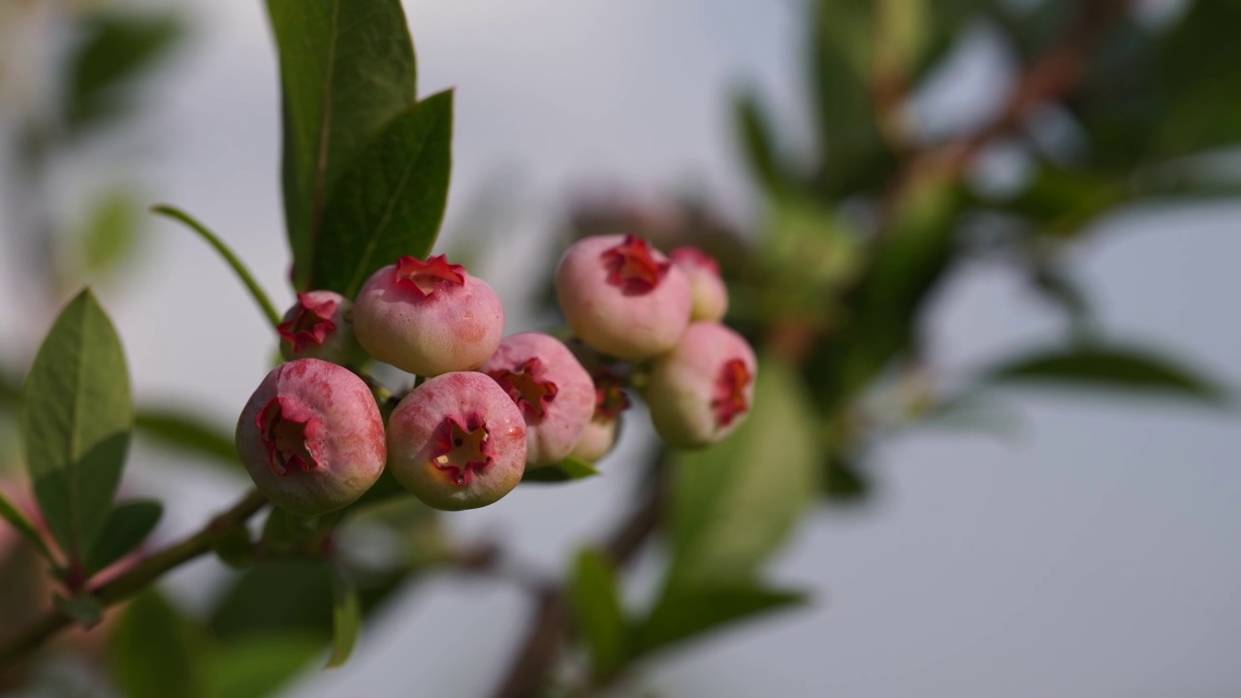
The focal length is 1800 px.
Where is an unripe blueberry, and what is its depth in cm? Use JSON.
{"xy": [311, 437], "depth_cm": 13.1}
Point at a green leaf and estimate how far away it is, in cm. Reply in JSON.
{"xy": [76, 424], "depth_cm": 15.6}
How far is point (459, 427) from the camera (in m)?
0.133
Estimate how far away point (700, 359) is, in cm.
15.6
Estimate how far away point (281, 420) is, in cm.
13.3
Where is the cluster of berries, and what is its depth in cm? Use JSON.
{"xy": [491, 376], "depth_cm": 14.3}
